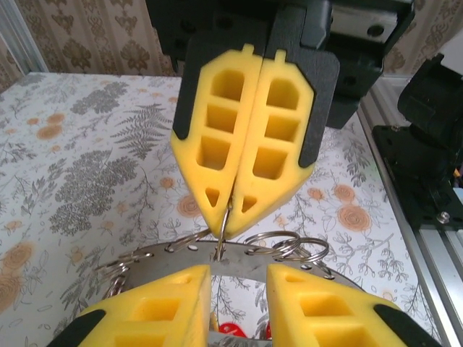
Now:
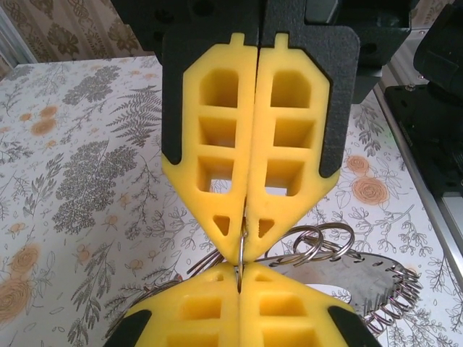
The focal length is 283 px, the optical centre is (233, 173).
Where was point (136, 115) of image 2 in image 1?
[140, 129]
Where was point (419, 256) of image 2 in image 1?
[396, 282]
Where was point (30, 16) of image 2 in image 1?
[50, 30]
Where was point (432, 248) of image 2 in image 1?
[408, 275]
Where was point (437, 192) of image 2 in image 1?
[415, 224]
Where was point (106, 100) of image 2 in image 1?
[113, 113]
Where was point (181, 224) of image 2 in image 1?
[174, 234]
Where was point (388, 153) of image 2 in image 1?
[373, 185]
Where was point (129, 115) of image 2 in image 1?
[134, 129]
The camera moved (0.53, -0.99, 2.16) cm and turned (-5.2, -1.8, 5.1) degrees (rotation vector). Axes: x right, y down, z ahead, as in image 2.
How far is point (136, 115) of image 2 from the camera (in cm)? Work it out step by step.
Same point in image 1: (140, 129)
Lens distortion: small
With the camera's turn undone = (140, 129) rotated by (5.2, 1.8, -5.1) degrees = (144, 111)
Shift in x = 144 - 136 = 8 px, too small to triangulate
Depth ≈ 45.5 cm
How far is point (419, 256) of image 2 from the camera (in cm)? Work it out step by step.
Same point in image 1: (396, 282)
Lens distortion: small
With the camera's turn undone = (396, 282) rotated by (5.2, 1.8, -5.1) degrees = (411, 240)
Shift in y = 240 - 256 = -16 px
Pixels from centre = 240 - 173 = 67 px
Depth = (focal length × move down - pixels from centre × move ahead) / shift = (283 × (-0.99) - 67 × 2.16) / (-16) = (-280.17 - 144.72) / (-16) = -424.89 / (-16) = 26.6 cm
